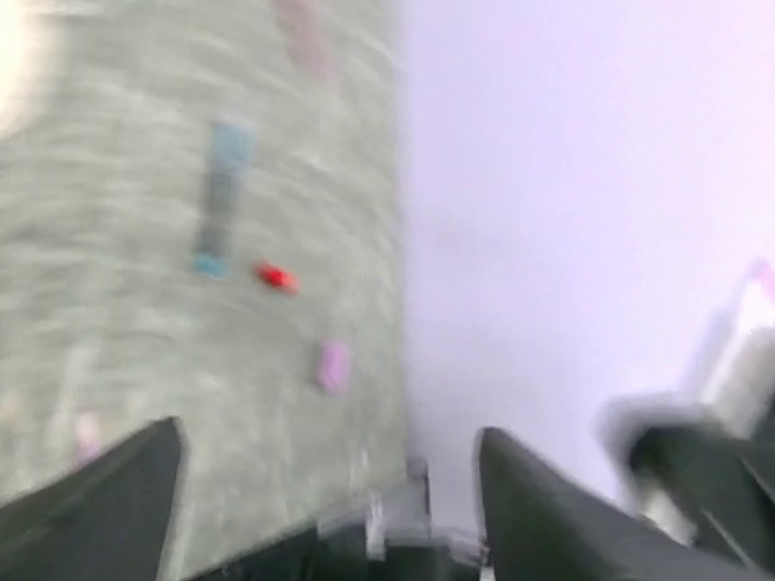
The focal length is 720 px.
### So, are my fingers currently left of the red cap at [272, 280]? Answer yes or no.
no

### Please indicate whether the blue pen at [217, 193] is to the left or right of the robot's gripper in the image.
left

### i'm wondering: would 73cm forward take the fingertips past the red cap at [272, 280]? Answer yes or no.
yes

